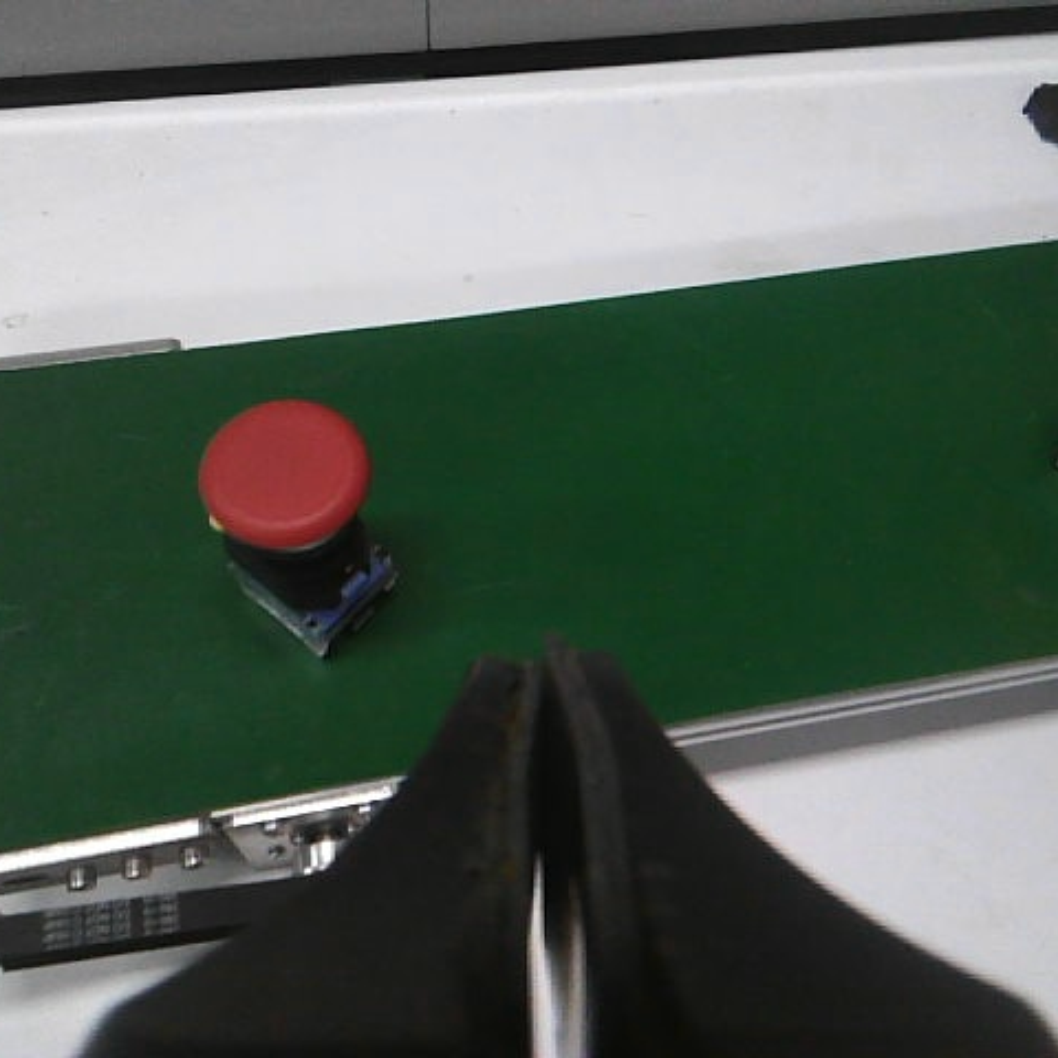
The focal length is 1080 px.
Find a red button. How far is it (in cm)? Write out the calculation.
Location: (285, 472)
Opposite edges: (201, 473), (369, 473)
Size in the image = 369 - 201 = 168 px
True size ≈ 3.8 cm
Distance = focal length * true size / size in the image = 1080 * 3.8 / 168 = 24.4 cm
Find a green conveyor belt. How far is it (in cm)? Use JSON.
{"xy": [776, 490], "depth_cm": 33.8}
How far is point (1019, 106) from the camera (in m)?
0.52
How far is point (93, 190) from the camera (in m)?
0.46
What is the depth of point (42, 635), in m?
0.30
